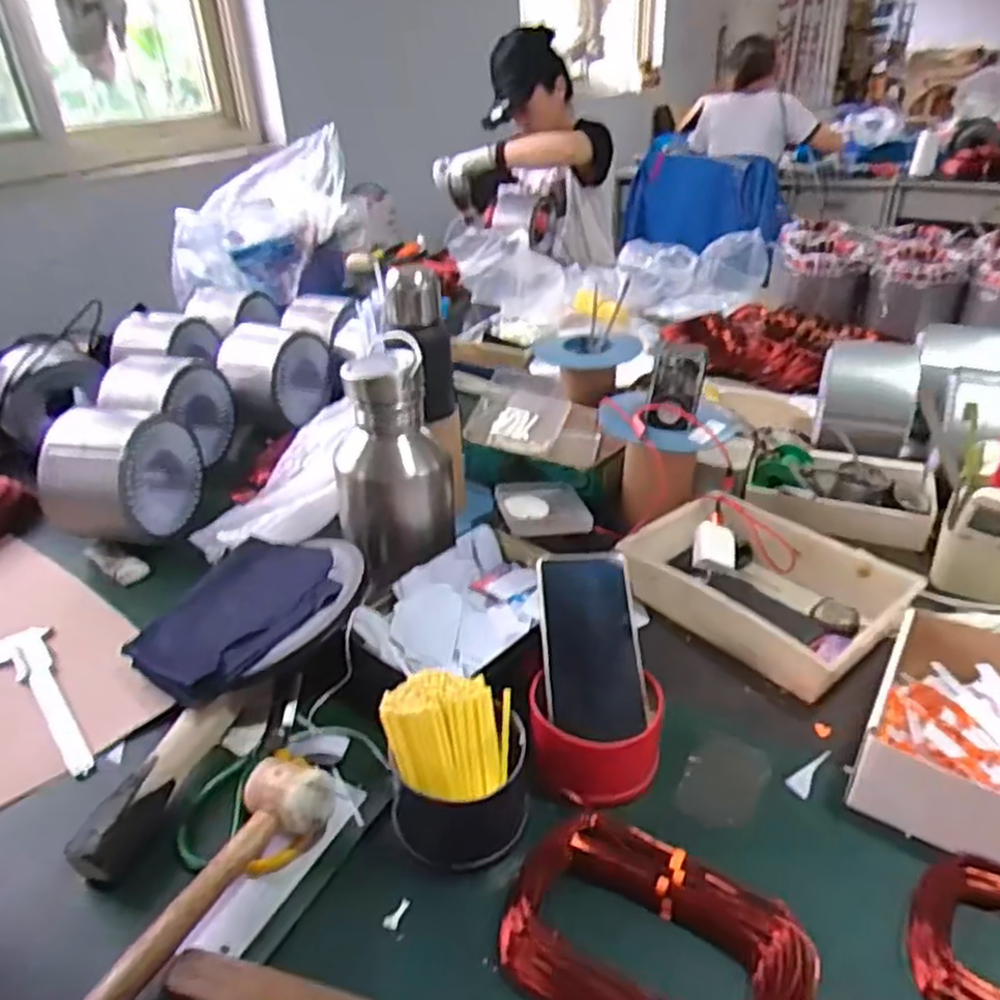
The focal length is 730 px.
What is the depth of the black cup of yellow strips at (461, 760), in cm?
53.1
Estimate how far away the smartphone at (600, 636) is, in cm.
59.3
